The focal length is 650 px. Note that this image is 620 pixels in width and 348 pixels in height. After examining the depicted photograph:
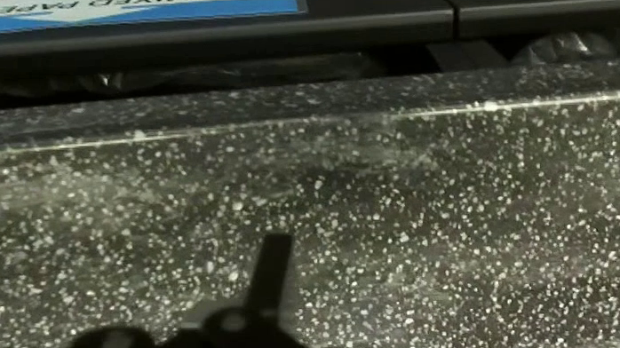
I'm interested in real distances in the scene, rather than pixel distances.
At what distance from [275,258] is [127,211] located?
11.4cm

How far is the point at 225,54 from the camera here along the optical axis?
40.0 centimetres

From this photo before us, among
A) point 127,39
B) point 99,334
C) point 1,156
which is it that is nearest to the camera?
point 99,334

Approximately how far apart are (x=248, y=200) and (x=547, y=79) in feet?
0.380

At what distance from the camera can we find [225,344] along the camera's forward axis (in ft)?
0.362

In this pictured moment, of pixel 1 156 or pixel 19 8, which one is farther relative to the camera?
pixel 19 8

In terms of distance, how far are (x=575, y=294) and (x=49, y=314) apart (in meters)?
0.210

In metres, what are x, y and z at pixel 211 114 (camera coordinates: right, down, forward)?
(-0.034, -0.021, 0.232)

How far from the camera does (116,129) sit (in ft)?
0.751

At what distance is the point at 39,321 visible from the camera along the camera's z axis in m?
0.258

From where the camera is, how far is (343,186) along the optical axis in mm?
236

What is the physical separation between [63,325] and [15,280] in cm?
2.6

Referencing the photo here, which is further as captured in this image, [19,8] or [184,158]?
[19,8]

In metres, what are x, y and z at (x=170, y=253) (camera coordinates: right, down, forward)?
(-0.052, 0.030, 0.248)

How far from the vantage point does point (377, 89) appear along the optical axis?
0.235 m

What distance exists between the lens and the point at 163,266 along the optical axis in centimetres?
25.0

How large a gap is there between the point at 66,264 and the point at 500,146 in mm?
165

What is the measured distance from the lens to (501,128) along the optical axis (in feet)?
0.740

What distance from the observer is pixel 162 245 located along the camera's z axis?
24.6cm

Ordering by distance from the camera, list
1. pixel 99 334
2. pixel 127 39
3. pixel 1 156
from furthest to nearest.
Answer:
pixel 127 39
pixel 1 156
pixel 99 334

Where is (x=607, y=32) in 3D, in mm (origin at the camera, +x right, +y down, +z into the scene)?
(189, -90, 403)

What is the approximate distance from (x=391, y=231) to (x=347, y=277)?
27 mm

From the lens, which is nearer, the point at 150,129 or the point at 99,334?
the point at 99,334
